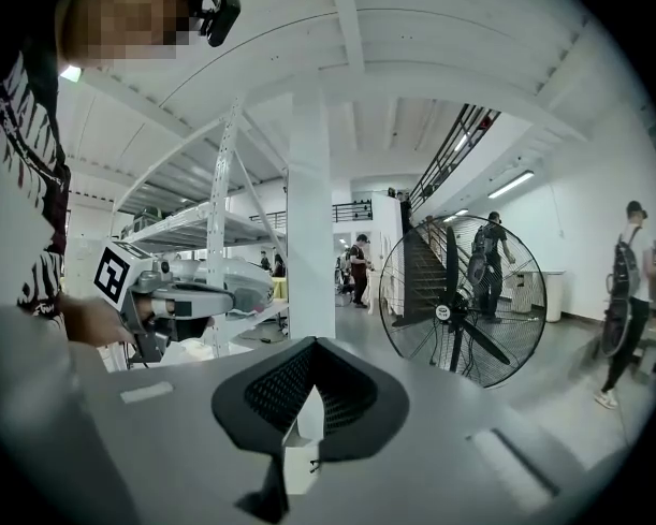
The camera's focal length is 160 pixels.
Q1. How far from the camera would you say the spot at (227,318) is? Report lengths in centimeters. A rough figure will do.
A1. 56 centimeters

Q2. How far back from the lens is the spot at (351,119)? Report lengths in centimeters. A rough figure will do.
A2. 424 centimeters

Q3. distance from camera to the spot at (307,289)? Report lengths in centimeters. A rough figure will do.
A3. 86 centimeters

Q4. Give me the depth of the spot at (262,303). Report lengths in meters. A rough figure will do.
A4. 0.70 meters

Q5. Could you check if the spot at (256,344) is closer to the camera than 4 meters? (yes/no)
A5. yes

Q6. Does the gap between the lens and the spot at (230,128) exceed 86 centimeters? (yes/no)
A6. no

